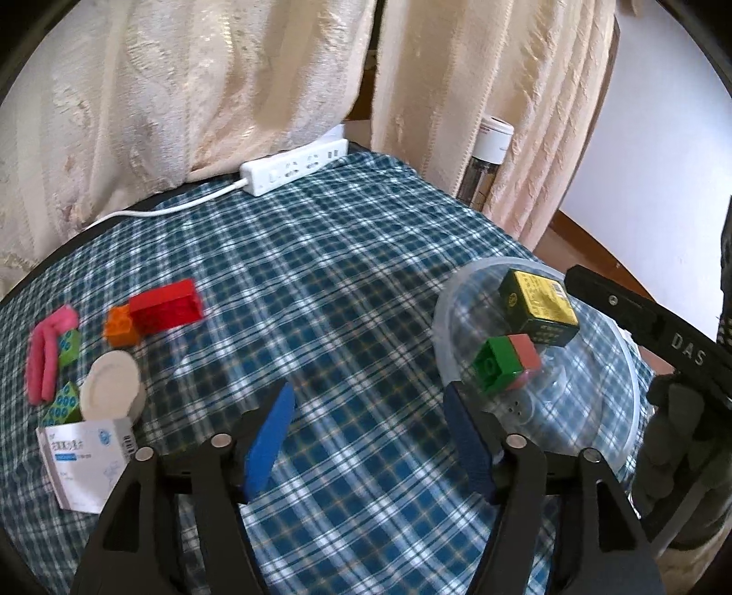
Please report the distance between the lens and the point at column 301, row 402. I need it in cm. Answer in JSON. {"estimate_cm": 17.8}
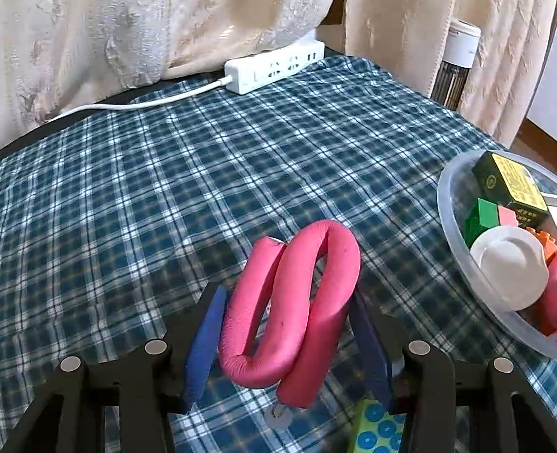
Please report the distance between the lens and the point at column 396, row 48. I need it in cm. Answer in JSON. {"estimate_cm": 48.2}
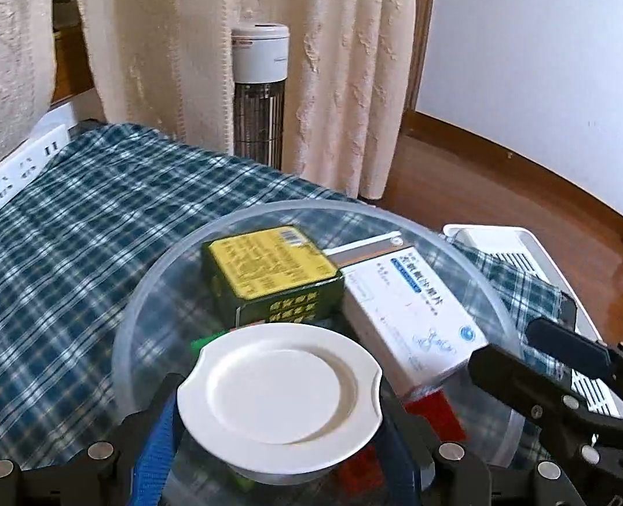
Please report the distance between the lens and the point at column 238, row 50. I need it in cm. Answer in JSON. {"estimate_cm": 49.6}
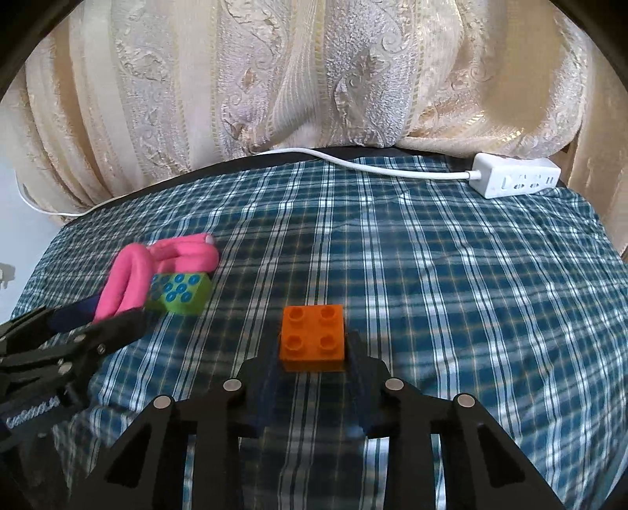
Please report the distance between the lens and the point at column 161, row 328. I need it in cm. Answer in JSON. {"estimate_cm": 15.1}
